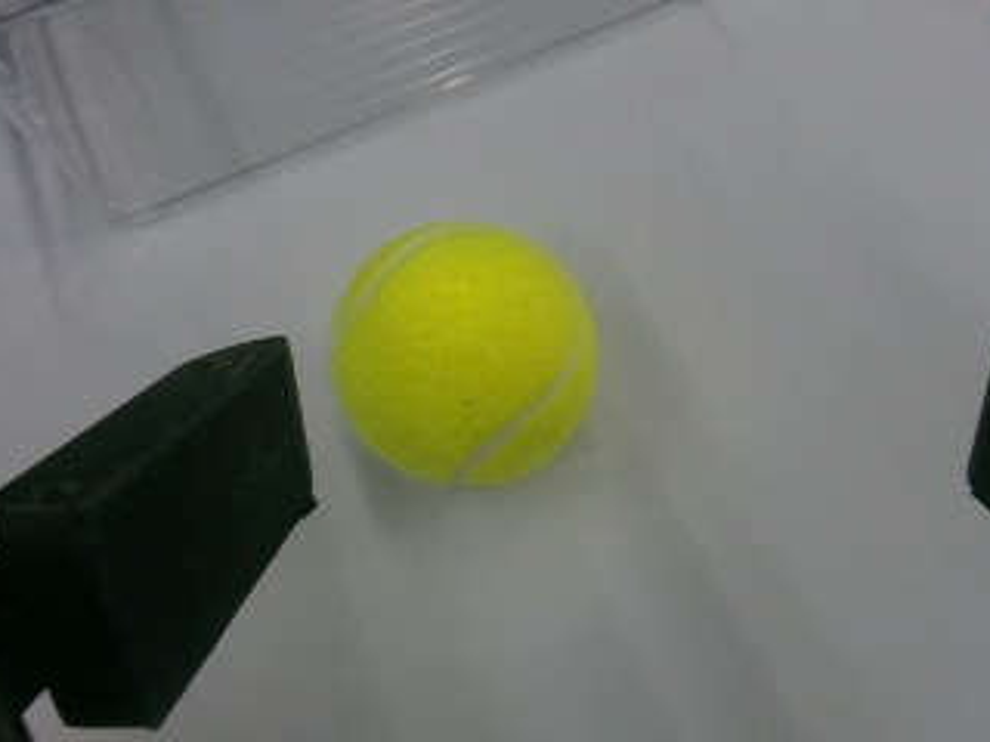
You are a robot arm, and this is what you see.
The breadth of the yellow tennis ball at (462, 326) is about 0.063 m.
